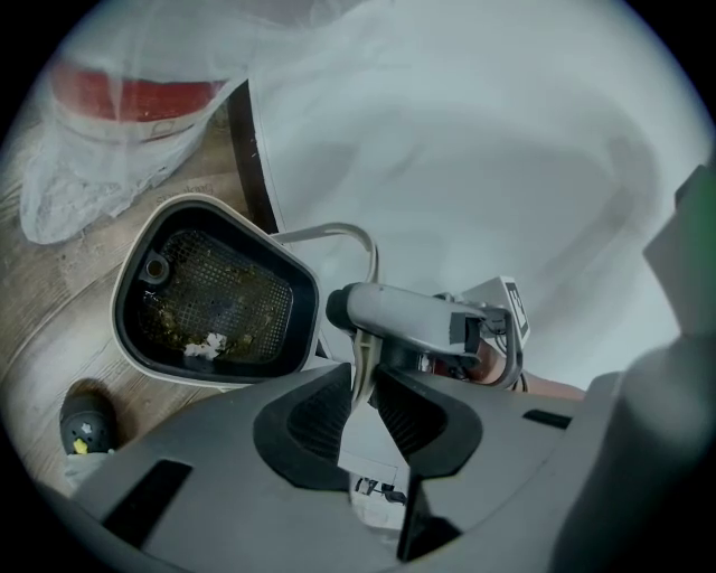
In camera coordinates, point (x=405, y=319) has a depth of 9 centimetres.
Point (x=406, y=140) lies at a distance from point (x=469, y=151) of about 10 centimetres.
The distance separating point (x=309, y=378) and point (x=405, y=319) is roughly 6 centimetres.
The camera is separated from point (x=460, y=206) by 23 centimetres.
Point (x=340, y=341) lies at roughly 49 centimetres from the camera.
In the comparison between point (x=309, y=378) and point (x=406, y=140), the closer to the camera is point (x=309, y=378).
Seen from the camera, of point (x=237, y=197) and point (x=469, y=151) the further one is point (x=237, y=197).
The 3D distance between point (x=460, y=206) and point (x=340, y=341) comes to 45 centimetres.
